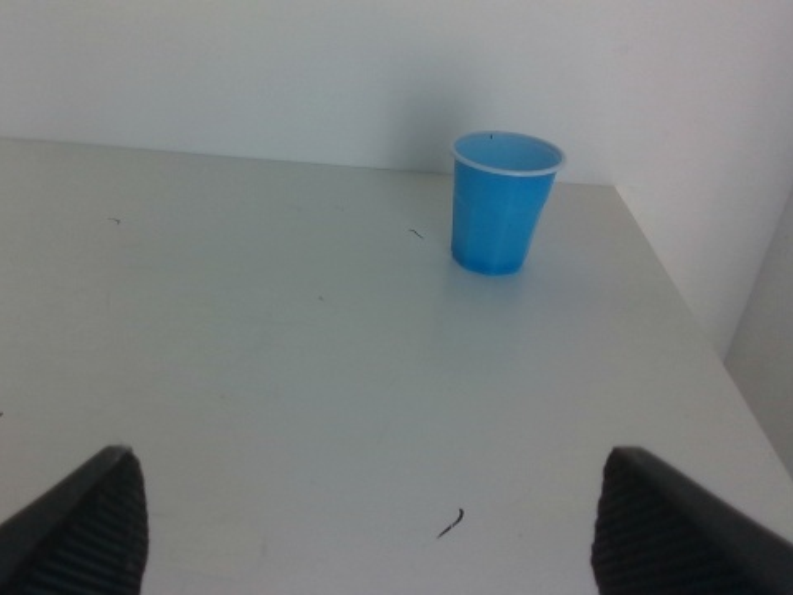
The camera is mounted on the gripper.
Input: The cup at pixel (503, 204) left of the gripper?
Output: No
Input: If the hand keeps moving straight where it points, how far until the fingertips are level with the cup at pixel (503, 204) in inches?
Output: Roughly 13.6 inches
